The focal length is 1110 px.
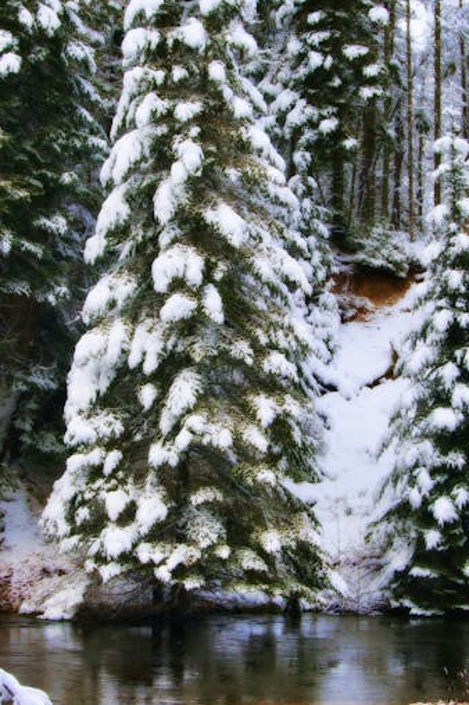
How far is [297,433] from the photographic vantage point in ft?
62.3

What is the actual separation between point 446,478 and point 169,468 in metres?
5.25

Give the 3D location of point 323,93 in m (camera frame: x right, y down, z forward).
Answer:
(2.53, -7.31, 31.30)

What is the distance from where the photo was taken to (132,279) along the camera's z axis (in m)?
19.3

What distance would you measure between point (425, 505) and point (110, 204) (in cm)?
799

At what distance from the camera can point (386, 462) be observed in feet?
89.0

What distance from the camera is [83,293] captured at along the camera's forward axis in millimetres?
25824

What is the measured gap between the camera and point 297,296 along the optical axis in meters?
27.4

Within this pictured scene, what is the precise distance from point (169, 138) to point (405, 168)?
1309 inches

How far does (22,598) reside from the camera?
72.9 feet

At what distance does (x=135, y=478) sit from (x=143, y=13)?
8.17 m

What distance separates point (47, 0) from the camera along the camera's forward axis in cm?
2401

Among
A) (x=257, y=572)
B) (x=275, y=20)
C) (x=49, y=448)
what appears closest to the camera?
(x=257, y=572)

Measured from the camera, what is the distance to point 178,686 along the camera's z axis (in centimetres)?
1308

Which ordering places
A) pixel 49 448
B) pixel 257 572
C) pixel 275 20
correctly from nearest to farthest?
pixel 257 572 → pixel 49 448 → pixel 275 20

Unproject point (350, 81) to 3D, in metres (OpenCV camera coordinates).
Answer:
(3.32, -7.76, 31.71)

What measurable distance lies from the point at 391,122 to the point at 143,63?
17.7 m

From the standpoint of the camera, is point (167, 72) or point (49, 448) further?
point (49, 448)

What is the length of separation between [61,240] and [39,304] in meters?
1.59

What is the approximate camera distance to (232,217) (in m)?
18.5

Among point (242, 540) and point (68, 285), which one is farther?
point (68, 285)

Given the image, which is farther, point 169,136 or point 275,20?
point 275,20

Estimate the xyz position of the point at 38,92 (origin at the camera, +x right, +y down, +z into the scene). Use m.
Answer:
(-4.44, -5.89, 25.00)
